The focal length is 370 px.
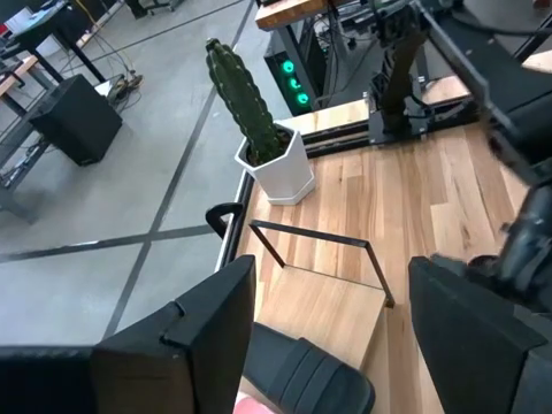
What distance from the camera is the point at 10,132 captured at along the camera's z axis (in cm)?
325.1

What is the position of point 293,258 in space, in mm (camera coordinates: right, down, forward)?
(37, 103, 752)

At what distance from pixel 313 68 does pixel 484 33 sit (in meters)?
1.916

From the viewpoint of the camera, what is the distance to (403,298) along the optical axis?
0.600 m

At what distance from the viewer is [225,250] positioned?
82.0cm

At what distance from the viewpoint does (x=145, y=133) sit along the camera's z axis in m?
3.512

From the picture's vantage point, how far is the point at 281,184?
794 mm

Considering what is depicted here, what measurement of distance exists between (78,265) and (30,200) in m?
1.381

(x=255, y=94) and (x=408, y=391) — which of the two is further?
(x=255, y=94)

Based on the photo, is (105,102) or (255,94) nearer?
(255,94)

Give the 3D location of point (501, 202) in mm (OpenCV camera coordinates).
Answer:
(399, -7, 627)

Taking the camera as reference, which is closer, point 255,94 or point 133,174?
point 255,94

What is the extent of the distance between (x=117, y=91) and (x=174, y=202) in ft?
7.790

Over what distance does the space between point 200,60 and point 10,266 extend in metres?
2.650

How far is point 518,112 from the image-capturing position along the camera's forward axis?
12.47 inches

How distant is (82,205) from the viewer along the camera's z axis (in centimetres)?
314.0

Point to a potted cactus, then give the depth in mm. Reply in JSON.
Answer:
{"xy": [261, 127], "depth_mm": 733}

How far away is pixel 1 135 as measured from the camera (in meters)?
3.523
